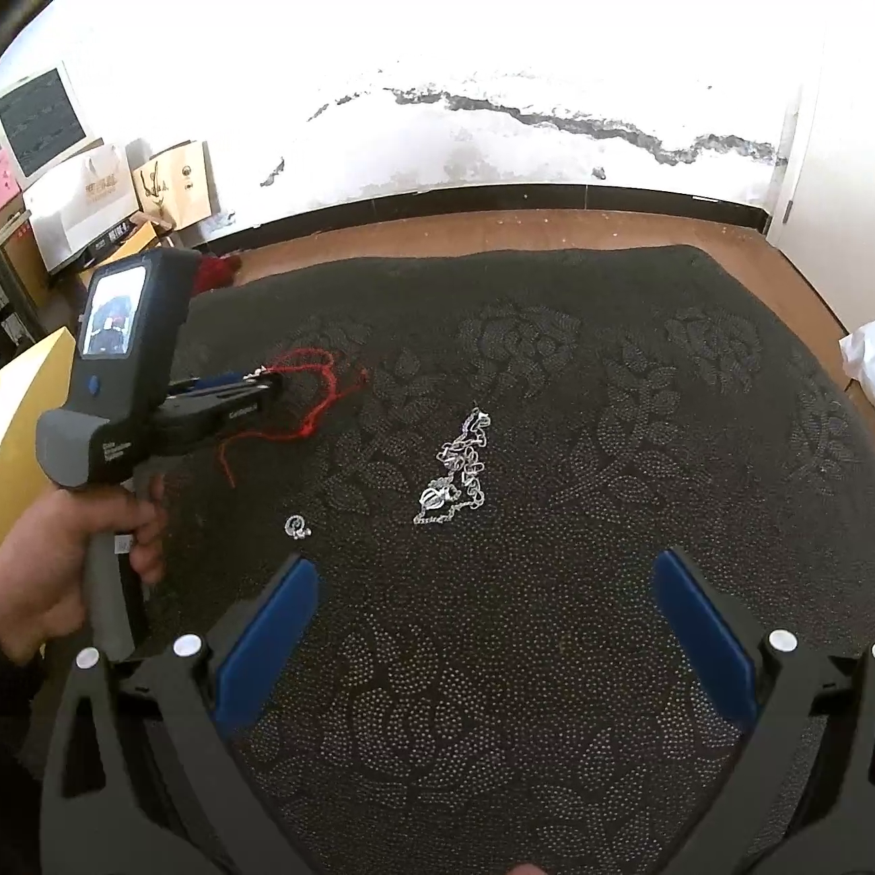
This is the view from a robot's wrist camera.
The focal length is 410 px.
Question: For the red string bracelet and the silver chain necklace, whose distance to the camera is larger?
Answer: the red string bracelet

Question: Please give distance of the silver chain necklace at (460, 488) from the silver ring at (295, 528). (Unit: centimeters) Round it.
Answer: 10 cm

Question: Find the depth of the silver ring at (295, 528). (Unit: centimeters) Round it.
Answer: 22 cm

